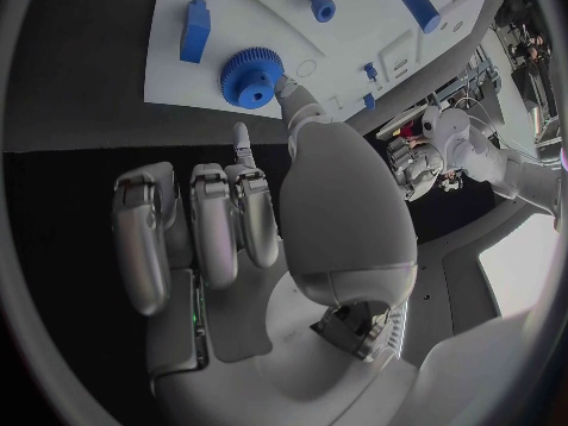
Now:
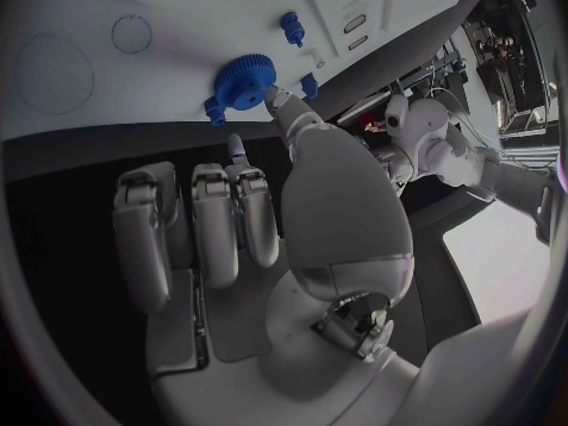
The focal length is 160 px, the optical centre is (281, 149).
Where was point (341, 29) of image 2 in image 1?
[393, 68]
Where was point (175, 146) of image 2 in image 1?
[269, 142]
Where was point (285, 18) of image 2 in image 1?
[367, 65]
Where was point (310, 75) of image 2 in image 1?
[370, 94]
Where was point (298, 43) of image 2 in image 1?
[374, 79]
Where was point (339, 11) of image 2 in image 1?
[393, 60]
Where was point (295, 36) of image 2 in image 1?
[373, 75]
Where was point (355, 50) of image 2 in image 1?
[399, 77]
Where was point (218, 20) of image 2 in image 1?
[340, 66]
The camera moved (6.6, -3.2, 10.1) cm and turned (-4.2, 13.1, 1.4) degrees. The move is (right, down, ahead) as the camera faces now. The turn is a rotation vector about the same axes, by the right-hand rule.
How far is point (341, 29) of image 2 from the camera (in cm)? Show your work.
Match in image 1: (393, 68)
Lens distortion: too large to triangulate
Estimated depth: about 12.2 cm
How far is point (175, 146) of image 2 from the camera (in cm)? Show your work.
Match in image 1: (269, 142)
Lens distortion: too large to triangulate
Estimated depth: about 22.1 cm
